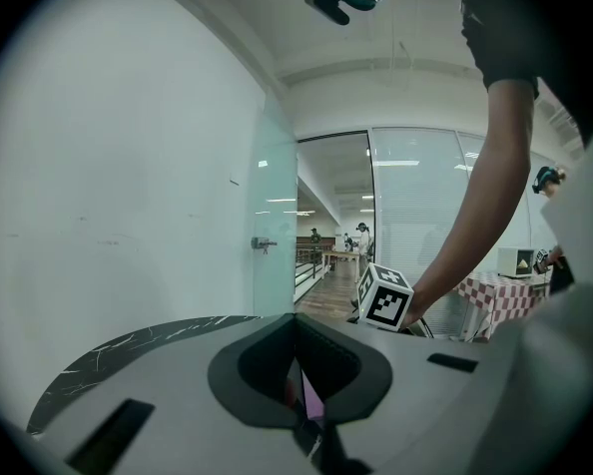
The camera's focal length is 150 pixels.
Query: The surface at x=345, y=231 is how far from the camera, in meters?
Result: 2.334 m
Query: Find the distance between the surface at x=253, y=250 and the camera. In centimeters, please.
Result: 91.8 cm
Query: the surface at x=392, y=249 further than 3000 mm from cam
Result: no
